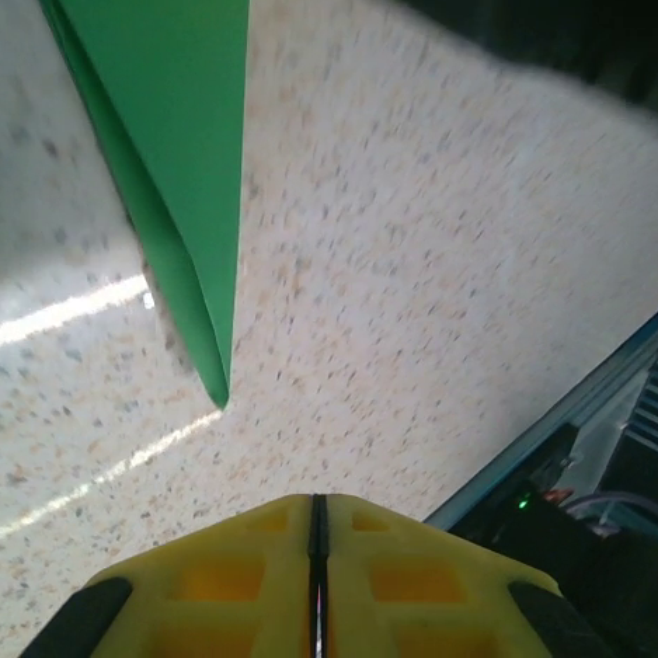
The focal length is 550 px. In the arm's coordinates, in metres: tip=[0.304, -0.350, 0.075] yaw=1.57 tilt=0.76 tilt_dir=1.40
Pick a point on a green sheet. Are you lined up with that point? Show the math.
Green sheet: at (153, 54)
Going straight down, the gripper lands at: (140, 356)
Offset right in the image ≈ 0.014 m
Offset up in the image ≈ 0.066 m
Image right, in the arm's axes = (cos(yaw), sin(yaw)) = (cos(1.57), sin(1.57)) = (0.001, 1.000)
Image up, in the arm's axes = (-sin(yaw), cos(yaw)) = (-1.000, 0.001)
Move = offset right * image right + offset up * image up = 0.014 * (0.001, 1.000) + 0.066 * (-1.000, 0.001) = (-0.066, 0.014) m
Goal = tip + move = (0.304, -0.350) + (-0.066, 0.014) = (0.238, -0.336) m
Length of the move = sqrt((-0.066)^2 + 0.014^2) = 0.067 m
Lined up (within 0.02 m)? 0.067 >= 0.02, so no
